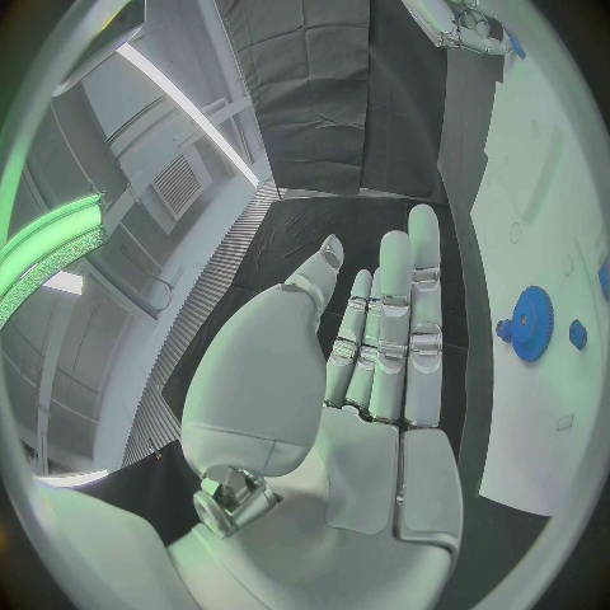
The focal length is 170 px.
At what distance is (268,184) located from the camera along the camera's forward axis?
176.6 cm

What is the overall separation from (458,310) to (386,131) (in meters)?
0.87

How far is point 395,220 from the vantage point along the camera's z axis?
959mm

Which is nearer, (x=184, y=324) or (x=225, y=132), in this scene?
(x=184, y=324)

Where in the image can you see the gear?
(531, 324)

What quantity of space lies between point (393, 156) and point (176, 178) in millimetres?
2065

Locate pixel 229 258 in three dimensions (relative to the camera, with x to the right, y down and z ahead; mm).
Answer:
(-616, -305, 1264)

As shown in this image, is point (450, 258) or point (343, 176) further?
point (343, 176)

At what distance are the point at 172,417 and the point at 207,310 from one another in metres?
0.59

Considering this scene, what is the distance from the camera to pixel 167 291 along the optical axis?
130.7 centimetres

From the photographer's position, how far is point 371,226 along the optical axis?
99.2cm

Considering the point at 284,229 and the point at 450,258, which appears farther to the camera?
the point at 284,229

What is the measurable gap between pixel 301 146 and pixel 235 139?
1.93 m

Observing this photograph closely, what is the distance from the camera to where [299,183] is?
1.32 metres

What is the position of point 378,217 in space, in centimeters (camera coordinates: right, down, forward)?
(45.6, -46.2, 101.3)

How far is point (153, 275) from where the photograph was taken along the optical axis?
57.22 inches

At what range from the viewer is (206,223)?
1.70 meters

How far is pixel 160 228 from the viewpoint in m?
1.43
